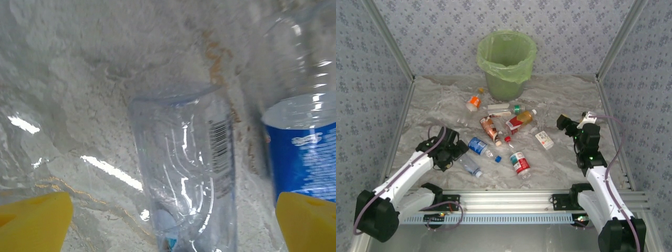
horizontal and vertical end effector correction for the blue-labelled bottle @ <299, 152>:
right 0.08m / up 0.00m
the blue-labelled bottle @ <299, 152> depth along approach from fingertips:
0.04m
